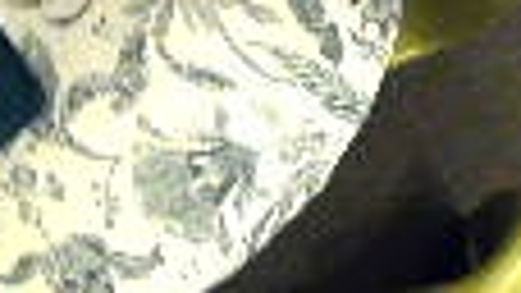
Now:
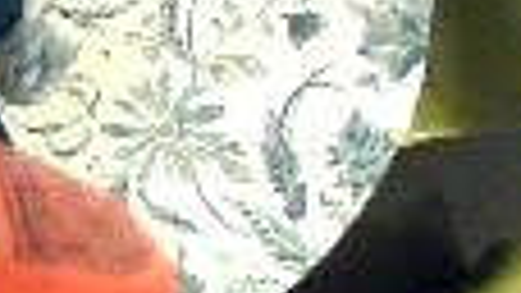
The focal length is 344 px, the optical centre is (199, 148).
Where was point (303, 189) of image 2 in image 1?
[334, 29]
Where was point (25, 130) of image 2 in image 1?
[13, 7]
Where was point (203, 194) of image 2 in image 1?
[231, 41]
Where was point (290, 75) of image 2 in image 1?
out of view
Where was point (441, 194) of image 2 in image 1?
[423, 154]
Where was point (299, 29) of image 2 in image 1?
out of view
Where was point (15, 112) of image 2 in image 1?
out of view
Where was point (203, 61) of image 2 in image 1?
out of view
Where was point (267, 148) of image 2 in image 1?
out of view
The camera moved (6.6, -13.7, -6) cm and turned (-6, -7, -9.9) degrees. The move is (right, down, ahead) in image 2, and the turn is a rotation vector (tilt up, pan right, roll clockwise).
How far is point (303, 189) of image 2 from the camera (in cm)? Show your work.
Match in image 1: (334, 29)
Lens distortion: too large to triangulate
Depth by eye ≈ 29.6 cm
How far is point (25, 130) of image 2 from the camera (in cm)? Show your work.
Match in image 1: (13, 7)
Lens distortion: too large to triangulate
Depth by eye ≈ 29.4 cm
